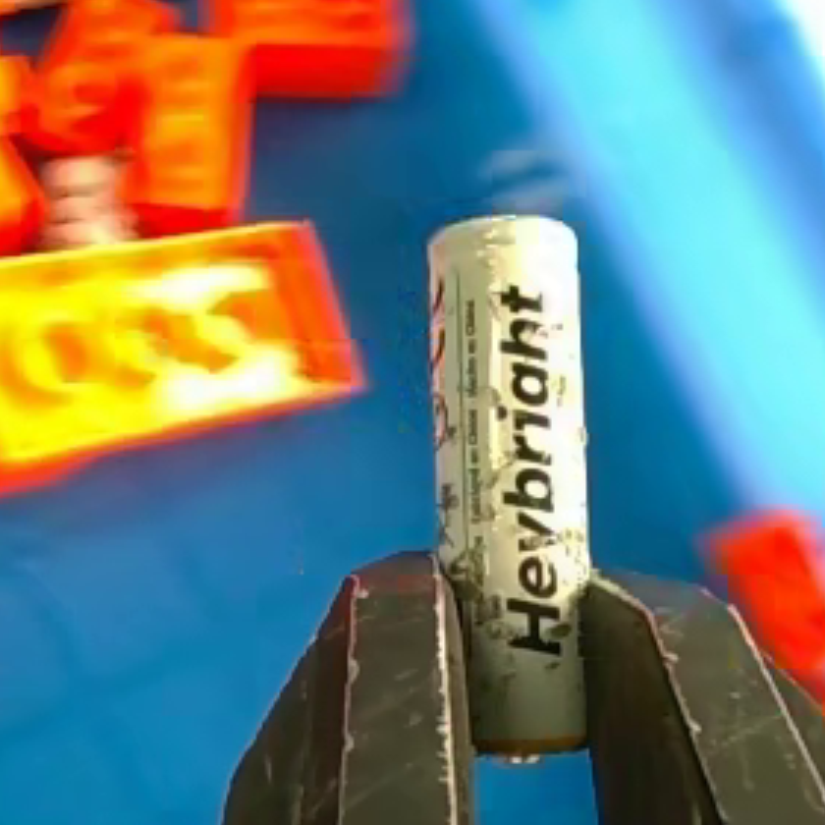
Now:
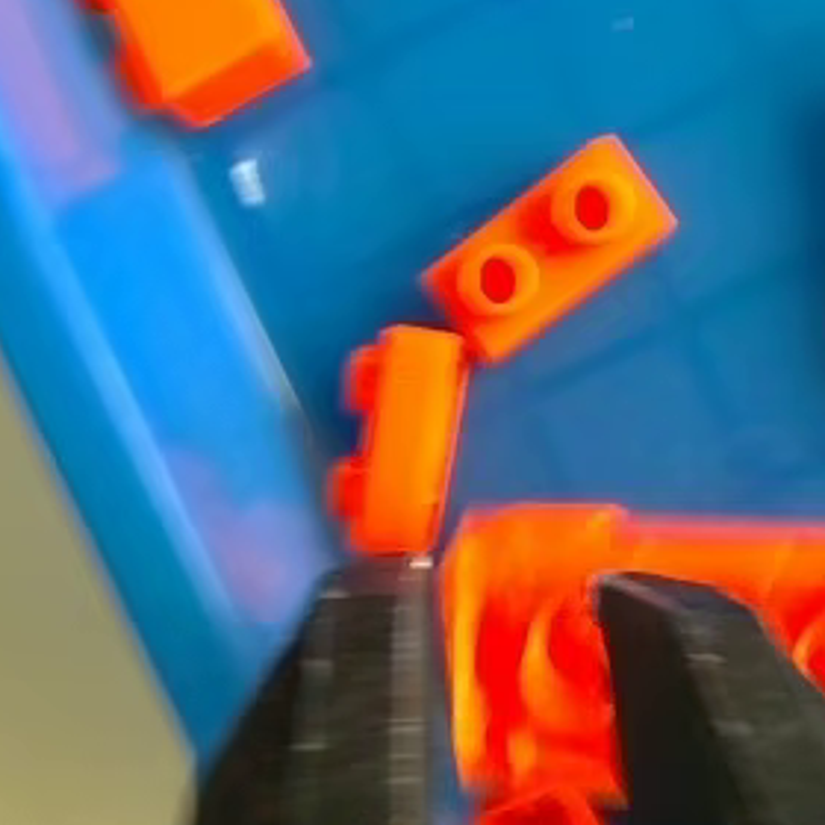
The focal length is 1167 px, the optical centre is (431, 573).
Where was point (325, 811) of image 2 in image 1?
on the gripper
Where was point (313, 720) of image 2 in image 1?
on the gripper
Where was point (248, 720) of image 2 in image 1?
on the gripper
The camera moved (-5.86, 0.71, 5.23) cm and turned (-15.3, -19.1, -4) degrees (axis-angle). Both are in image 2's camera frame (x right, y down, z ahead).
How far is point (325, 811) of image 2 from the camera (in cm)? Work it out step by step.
Same point in image 1: it moves with the camera, so can't triangulate
Estimated depth ~ 7.5 cm
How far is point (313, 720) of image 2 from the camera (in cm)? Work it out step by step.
Same point in image 1: it moves with the camera, so can't triangulate
Estimated depth ~ 8.2 cm
